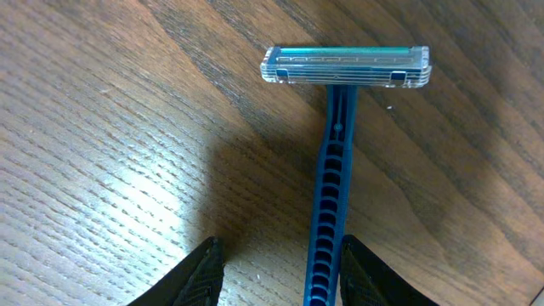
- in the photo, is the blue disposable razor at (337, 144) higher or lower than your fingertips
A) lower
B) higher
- B
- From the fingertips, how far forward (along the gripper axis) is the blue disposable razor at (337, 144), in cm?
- 1.2 centimetres
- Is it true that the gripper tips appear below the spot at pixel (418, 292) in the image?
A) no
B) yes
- A
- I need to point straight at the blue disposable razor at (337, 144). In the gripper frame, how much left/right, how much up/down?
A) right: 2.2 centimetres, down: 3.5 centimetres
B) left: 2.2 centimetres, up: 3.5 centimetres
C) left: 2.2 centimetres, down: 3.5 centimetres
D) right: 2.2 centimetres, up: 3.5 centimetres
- D
